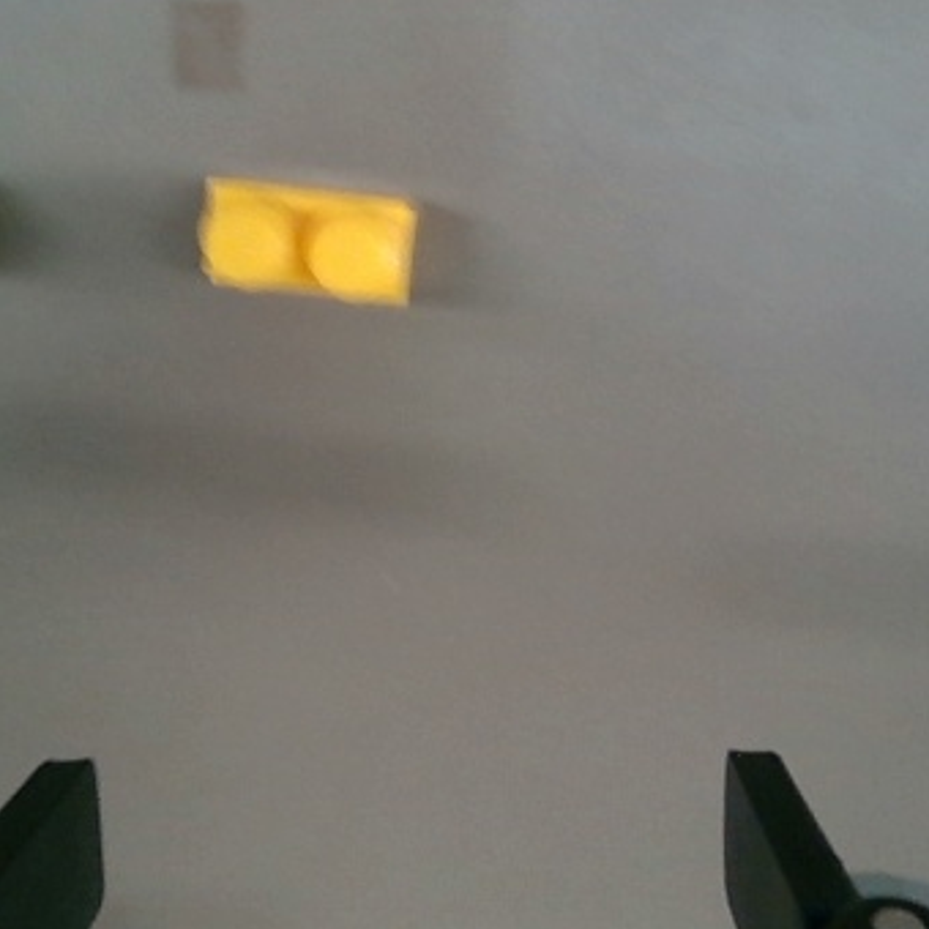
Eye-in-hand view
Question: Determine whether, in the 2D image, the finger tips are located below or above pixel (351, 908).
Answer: In the 2D image, the finger tips are above pixel (351, 908).

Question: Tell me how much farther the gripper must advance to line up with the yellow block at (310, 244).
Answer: About 0.17 m, forward only.

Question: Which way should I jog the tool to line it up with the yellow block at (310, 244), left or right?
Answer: The answer is left.

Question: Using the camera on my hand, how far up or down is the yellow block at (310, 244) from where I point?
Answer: Should be 0.09 m up.

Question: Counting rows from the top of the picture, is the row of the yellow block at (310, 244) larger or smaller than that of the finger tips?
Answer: The row number is smaller for the yellow block at (310, 244).

